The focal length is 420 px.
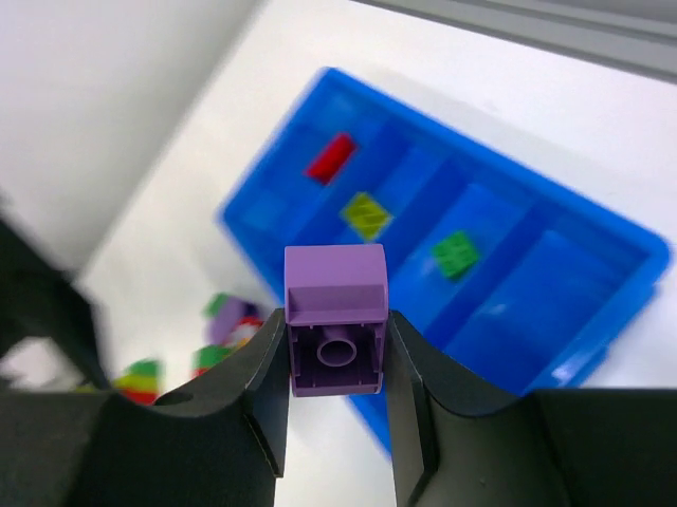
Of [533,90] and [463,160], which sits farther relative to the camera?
[533,90]

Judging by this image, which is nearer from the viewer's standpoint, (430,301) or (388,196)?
(430,301)

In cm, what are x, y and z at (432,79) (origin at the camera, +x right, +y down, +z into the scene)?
(9.3, -19.4, 44.9)

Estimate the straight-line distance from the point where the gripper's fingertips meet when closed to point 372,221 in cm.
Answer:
26.2

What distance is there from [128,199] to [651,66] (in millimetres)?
879

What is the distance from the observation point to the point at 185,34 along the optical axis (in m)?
0.752

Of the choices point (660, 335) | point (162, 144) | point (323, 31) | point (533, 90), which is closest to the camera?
point (660, 335)

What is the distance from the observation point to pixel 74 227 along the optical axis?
832mm

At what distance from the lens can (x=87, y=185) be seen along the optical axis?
0.801 metres

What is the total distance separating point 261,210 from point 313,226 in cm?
8.6

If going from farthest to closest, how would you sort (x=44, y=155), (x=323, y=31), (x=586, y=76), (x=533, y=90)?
(x=44, y=155) → (x=323, y=31) → (x=533, y=90) → (x=586, y=76)

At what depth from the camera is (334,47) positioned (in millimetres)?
562

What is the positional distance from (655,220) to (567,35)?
0.200 meters

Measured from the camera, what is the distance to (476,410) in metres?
0.062

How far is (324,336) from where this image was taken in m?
0.134

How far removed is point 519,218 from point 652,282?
9.3 centimetres

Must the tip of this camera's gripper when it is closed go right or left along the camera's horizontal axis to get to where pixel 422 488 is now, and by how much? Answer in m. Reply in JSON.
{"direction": "right", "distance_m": 0.017}

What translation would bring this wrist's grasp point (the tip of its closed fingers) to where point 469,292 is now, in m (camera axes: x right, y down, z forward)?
(0.093, 0.003, 0.157)

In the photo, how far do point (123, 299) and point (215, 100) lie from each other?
1.193 feet

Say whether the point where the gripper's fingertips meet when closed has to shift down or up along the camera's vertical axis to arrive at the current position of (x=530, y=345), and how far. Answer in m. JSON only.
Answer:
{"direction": "down", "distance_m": 0.044}

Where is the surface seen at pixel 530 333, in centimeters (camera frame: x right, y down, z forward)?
(13.9, 5.6, 31.2)

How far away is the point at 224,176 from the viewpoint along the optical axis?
2.021 ft

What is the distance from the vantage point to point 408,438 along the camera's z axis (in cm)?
9.0

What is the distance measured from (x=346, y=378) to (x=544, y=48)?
39.2 cm

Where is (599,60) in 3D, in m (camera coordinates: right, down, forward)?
(0.219, -0.171, 0.356)

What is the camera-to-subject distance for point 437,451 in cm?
6.5

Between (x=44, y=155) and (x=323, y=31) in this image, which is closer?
(x=323, y=31)
